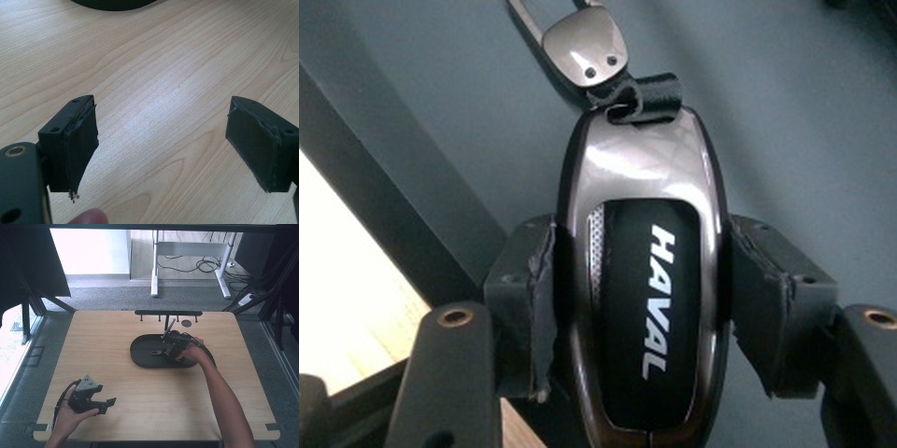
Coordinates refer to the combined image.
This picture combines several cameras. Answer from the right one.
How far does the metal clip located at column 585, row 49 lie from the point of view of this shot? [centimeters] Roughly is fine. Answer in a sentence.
From the viewpoint of this photo, the metal clip located at column 585, row 49 is 10 centimeters away.

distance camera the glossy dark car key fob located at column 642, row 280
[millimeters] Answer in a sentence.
Measured from the camera, the glossy dark car key fob located at column 642, row 280 is 83 millimeters away.

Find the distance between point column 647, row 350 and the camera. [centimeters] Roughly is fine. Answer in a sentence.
The distance between the lens and point column 647, row 350 is 8 centimeters.

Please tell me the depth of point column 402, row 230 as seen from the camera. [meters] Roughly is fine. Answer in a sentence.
The depth of point column 402, row 230 is 0.12 meters.

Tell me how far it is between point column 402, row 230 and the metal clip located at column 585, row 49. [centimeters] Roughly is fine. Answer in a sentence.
Between point column 402, row 230 and the metal clip located at column 585, row 49, the distance is 8 centimeters.

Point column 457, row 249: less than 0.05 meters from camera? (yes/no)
no

